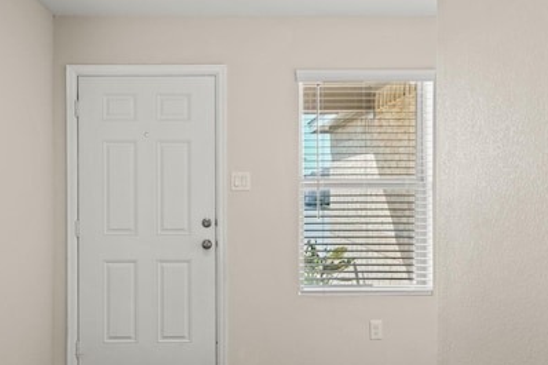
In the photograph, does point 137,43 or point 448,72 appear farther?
point 137,43

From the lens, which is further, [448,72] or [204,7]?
[204,7]

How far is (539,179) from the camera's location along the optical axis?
177cm

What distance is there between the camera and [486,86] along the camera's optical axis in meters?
2.12

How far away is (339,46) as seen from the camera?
380 centimetres

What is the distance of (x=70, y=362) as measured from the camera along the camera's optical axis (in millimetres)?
3610

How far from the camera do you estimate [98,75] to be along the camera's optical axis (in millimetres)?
3641

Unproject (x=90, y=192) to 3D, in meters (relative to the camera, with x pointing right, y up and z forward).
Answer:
(-1.20, -0.06, 3.65)

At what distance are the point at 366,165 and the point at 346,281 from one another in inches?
30.6

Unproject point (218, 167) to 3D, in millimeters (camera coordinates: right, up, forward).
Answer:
(-364, 98, 3705)

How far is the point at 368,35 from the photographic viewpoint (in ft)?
12.5

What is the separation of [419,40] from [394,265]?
148 cm

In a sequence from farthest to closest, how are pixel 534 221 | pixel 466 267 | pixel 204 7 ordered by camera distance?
pixel 204 7, pixel 466 267, pixel 534 221

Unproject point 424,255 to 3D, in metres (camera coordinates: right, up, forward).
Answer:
(0.99, -0.48, 3.90)

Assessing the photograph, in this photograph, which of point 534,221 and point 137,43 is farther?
point 137,43

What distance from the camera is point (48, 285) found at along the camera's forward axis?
3.54 metres

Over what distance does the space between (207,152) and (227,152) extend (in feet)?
0.44

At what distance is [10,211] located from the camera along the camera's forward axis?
287cm

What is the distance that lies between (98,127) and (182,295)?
122cm

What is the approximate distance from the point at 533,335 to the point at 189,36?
2717 mm

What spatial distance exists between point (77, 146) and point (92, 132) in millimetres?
132

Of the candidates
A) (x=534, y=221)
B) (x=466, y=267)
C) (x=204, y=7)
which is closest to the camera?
(x=534, y=221)

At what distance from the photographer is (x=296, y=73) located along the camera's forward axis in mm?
3741
